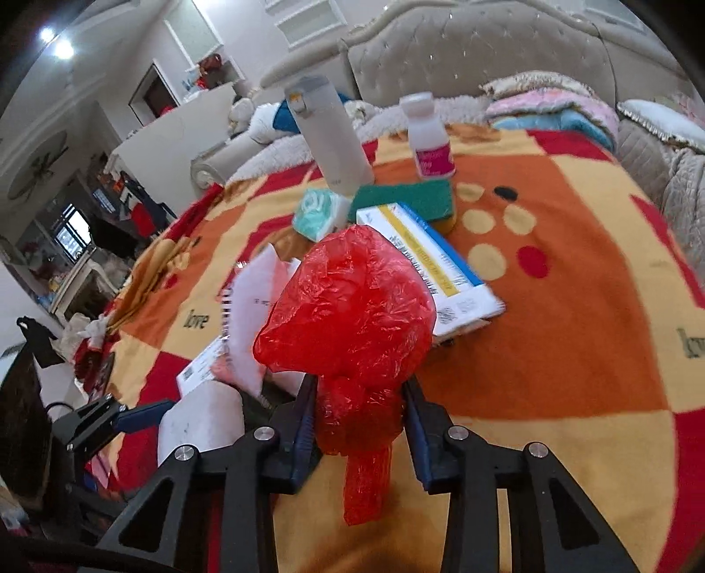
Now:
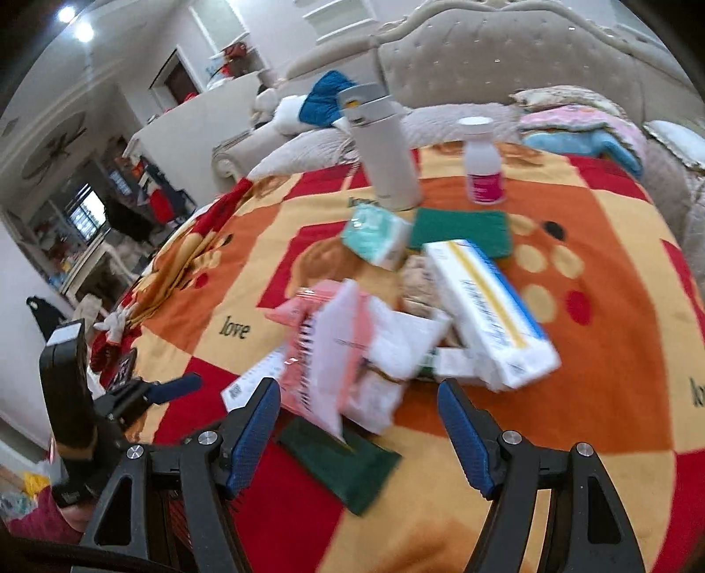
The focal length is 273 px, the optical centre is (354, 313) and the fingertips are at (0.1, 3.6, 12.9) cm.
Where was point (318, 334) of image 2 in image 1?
[237, 298]
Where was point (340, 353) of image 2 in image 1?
[256, 311]
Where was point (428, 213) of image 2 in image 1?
[368, 189]
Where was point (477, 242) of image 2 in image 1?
[412, 206]
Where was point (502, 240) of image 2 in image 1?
[441, 203]
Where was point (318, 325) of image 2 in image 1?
[238, 290]
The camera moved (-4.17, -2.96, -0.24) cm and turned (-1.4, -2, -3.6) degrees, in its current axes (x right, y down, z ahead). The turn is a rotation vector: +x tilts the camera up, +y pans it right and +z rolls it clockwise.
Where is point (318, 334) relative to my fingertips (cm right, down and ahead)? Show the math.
Match in image 1: (237, 298)
Lens distortion: too large to triangulate
Depth ~ 14.7 cm
Right of the camera = (x - centre x) * depth / focal length = (318 - 354) * 14.7 / 273 = -1.9 cm
Down from the camera = (y - centre y) * depth / focal length = (334 - 313) * 14.7 / 273 = 1.1 cm
Offset = (right, down, depth) - fingertips = (-1.9, 1.1, 14.7) - (0.1, 3.6, 12.9) = (-2.0, -2.5, 1.8) cm
Is that point where the fingertips would close? no
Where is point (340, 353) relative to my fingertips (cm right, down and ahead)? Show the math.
Match in image 1: (256, 311)
Lens distortion: small
Without the rotation = (256, 311) rotated by (1.4, 2, 3.6) degrees = (267, 299)
Parallax in x = 267 - 340 = -73 px
Pixels from centre = 267 - 354 = -87 px
Depth = (focal length * move right - pixels from centre * move ahead) / parallax = (273 * (-4.17) - (-87) * (-0.24)) / (-73) = (-1138.41 - 20.88) / (-73) = -1159.29 / (-73) = 15.9 cm
Right of the camera = (x - centre x) * depth / focal length = (340 - 354) * 15.9 / 273 = -0.8 cm
Down from the camera = (y - centre y) * depth / focal length = (353 - 313) * 15.9 / 273 = 2.3 cm
Offset = (right, down, depth) - fingertips = (-0.8, 2.3, 15.9) - (0.1, 3.6, 12.9) = (-0.9, -1.3, 3.0) cm
Is that point where the fingertips would close? no
